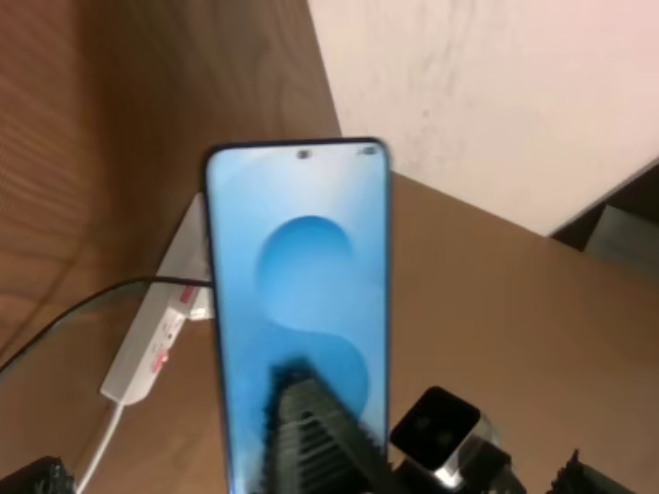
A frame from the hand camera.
1. Which of the image's two halves, left or right, should you print if you want the white power strip out of the print?
Right
2. If you subtract the horizontal image position of the white power strip from that of the phone, measured from the left edge, is the result positive?
Yes
3. Suppose the phone and the white power strip traded spots. Would the phone then be nearer the camera than the white power strip?
No
4. If a second camera were placed far out along the first camera's view direction, facing back at it, which object would it see as closer, the phone or the white power strip?
The white power strip
5. If the robot must leave behind whichever item appears nearer the bottom of the photo, which of the phone or the white power strip does it take?
The phone
